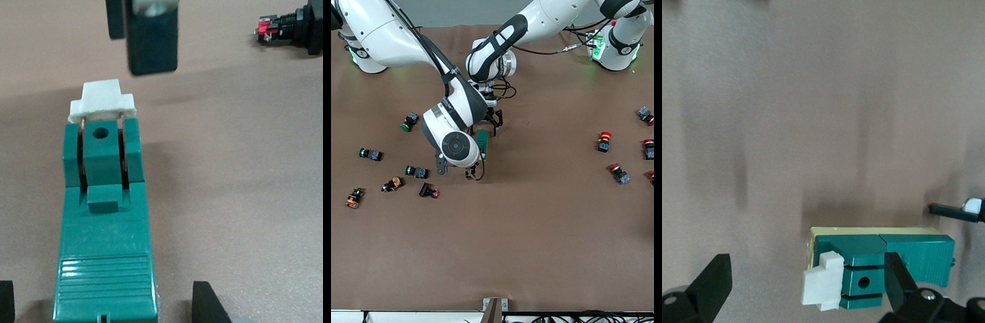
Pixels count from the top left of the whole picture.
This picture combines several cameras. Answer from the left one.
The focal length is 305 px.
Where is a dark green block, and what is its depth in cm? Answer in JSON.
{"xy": [105, 252], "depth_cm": 13.4}
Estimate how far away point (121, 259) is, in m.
0.13
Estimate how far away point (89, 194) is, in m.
0.15
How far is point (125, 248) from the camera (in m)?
0.13
